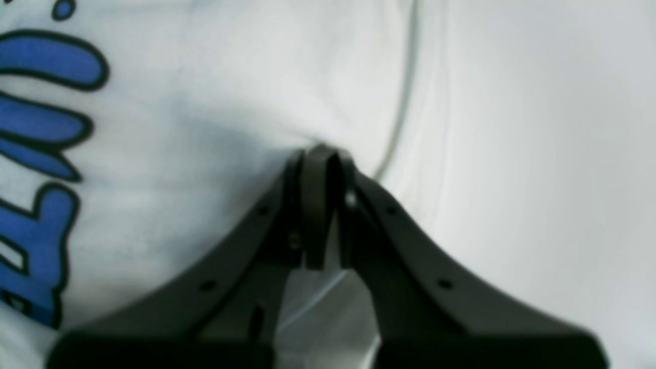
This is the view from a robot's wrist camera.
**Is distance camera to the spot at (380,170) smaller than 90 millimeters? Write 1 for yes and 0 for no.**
0

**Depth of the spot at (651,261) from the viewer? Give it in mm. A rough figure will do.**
150 millimeters

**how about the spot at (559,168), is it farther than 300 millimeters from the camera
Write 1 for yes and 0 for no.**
0

